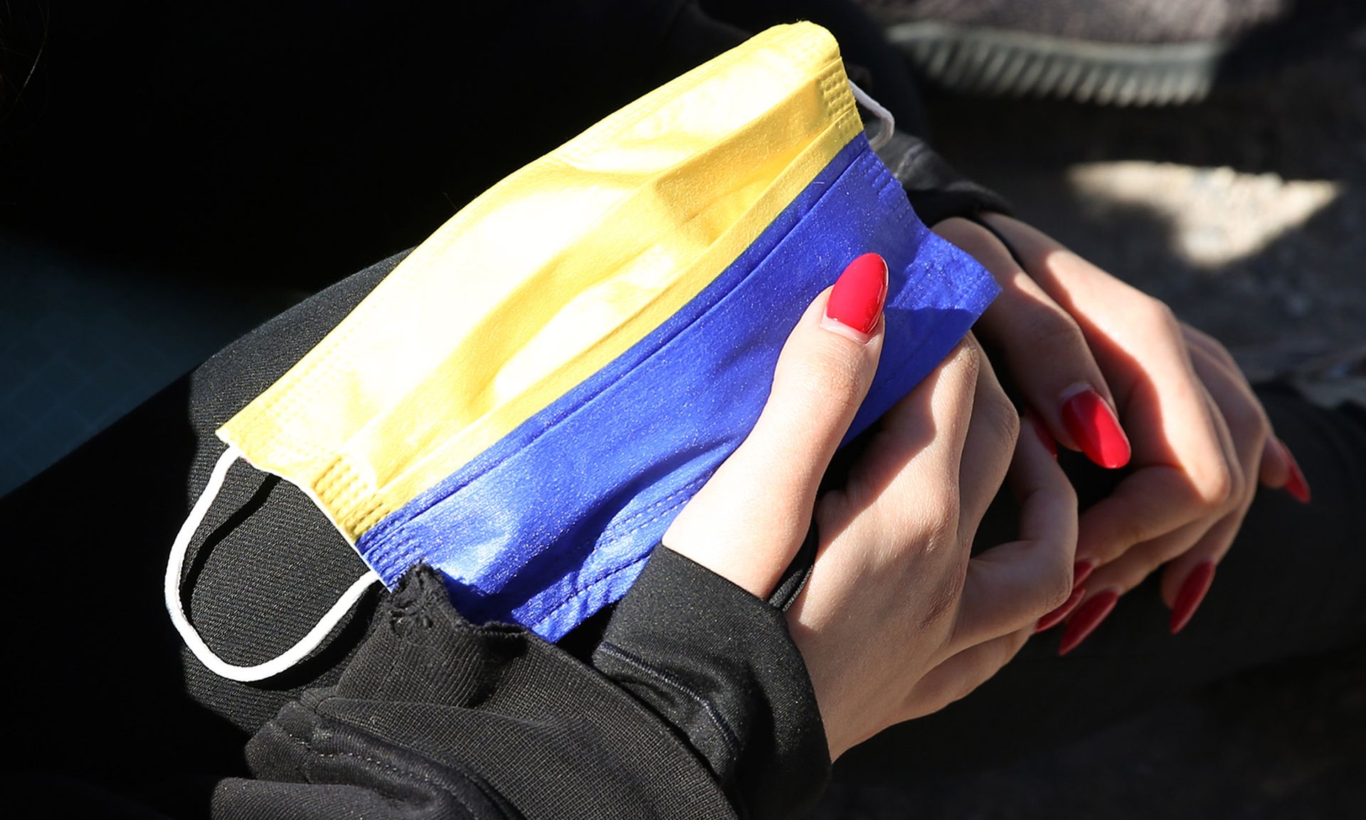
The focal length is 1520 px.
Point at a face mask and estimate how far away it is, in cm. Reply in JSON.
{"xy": [596, 344], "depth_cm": 37.8}
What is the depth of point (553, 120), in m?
0.51
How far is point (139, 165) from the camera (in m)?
0.45
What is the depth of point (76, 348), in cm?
44.3
